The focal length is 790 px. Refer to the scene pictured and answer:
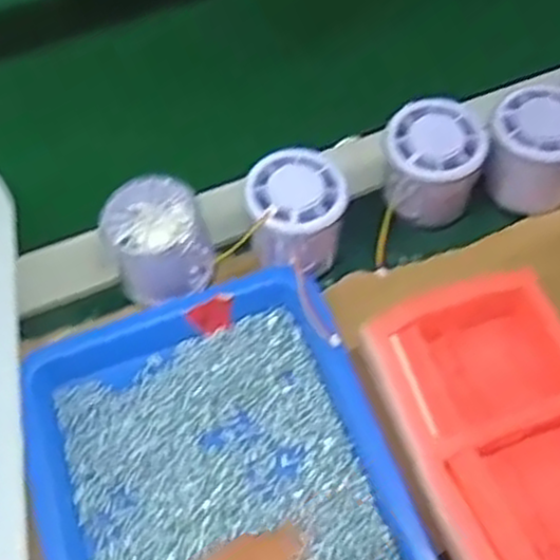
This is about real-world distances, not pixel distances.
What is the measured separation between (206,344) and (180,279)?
40 millimetres

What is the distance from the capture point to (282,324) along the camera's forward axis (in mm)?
454

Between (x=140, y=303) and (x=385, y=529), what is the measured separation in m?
0.19

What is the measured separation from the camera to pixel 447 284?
43.8 centimetres

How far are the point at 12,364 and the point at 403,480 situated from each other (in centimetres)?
19.6

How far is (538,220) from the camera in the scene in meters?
0.48

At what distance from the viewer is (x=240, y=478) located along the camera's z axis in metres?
0.42

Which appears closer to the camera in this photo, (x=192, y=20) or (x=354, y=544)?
(x=354, y=544)

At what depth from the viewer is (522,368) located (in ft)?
1.34

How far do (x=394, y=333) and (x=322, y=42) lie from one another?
0.23 meters

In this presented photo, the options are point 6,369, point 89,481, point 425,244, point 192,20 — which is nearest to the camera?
point 6,369

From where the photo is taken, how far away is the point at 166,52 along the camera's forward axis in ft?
1.97

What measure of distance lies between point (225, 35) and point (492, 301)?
29.0cm

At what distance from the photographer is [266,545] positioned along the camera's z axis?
0.27m

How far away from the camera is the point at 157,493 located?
16.31 inches

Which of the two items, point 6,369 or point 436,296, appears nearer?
point 6,369

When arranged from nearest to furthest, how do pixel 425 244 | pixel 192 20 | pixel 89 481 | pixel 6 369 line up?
pixel 6 369
pixel 89 481
pixel 425 244
pixel 192 20

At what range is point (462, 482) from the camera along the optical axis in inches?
14.71

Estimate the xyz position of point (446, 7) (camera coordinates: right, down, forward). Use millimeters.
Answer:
(98, -161, 469)

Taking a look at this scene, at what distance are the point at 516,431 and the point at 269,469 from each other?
12.7 cm

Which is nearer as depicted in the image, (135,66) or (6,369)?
(6,369)

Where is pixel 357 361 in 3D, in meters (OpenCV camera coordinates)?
(0.041, 0.043, 0.424)

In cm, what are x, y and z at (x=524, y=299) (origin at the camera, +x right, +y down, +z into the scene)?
(12.6, 1.0, 41.3)
